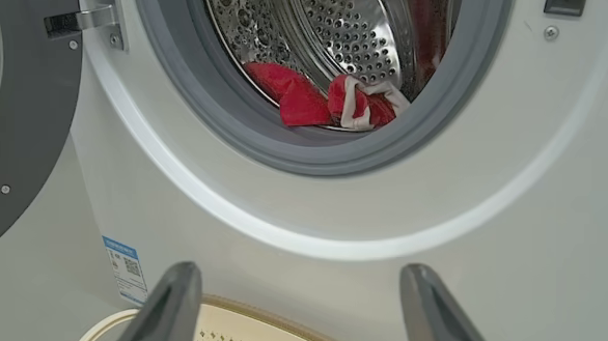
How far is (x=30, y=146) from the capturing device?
17.45 inches

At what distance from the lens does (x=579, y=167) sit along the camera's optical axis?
12.85 inches

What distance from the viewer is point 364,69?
0.768 m

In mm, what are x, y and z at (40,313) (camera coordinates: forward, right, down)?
(698, -379, 204)

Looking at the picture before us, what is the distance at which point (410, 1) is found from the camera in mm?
717

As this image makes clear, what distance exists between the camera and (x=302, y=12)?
78.4 cm

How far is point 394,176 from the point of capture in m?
0.416

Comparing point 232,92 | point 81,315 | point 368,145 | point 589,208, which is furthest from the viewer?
point 81,315

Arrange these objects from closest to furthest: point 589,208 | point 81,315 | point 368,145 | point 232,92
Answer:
1. point 589,208
2. point 368,145
3. point 232,92
4. point 81,315

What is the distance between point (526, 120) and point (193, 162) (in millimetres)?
314

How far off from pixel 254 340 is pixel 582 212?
0.335 m

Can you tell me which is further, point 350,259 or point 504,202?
point 350,259

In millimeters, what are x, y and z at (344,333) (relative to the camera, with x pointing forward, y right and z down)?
(493, 40, 160)

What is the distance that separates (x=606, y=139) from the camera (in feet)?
1.026

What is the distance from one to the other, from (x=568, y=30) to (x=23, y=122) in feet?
1.353

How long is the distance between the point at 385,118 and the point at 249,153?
0.129m

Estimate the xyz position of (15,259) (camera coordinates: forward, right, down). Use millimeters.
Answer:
(804, -475, 145)

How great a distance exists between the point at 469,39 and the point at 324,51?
469mm

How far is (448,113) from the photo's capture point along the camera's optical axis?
367 millimetres

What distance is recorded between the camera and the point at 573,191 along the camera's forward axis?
1.096 ft

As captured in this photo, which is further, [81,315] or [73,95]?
[81,315]

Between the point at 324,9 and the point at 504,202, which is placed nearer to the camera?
the point at 504,202

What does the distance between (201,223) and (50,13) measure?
0.235 metres
